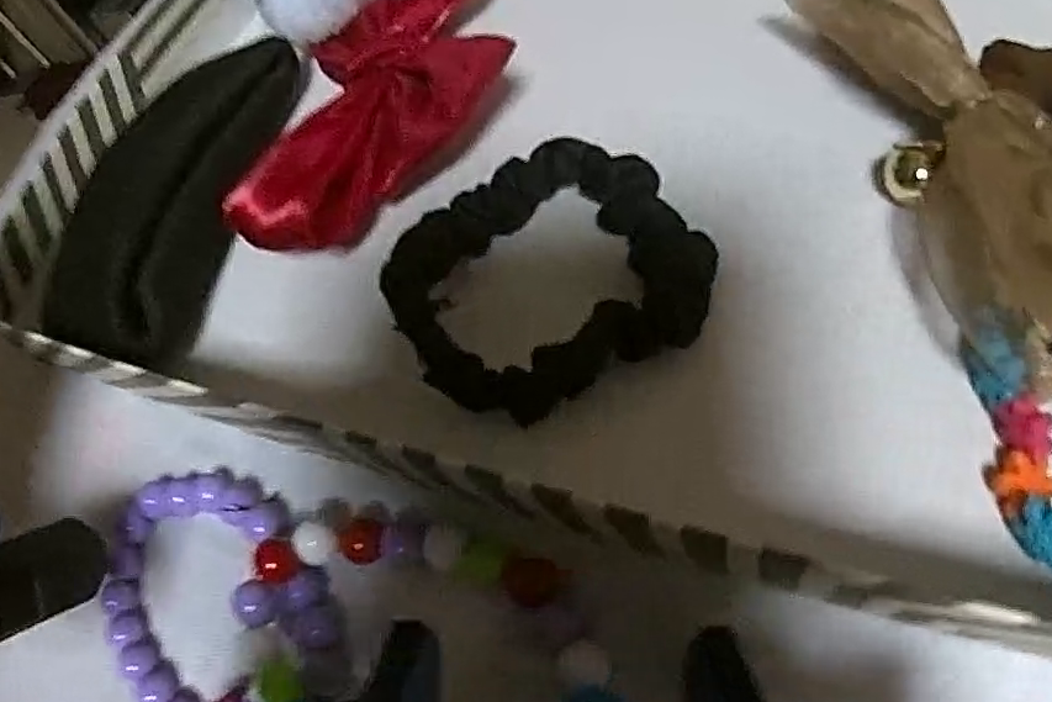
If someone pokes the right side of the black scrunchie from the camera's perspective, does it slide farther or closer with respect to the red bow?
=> closer
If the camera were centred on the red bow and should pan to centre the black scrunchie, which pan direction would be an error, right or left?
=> left
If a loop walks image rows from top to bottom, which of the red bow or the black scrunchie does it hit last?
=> the black scrunchie
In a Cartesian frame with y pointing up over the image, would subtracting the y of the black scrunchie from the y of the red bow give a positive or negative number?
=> positive
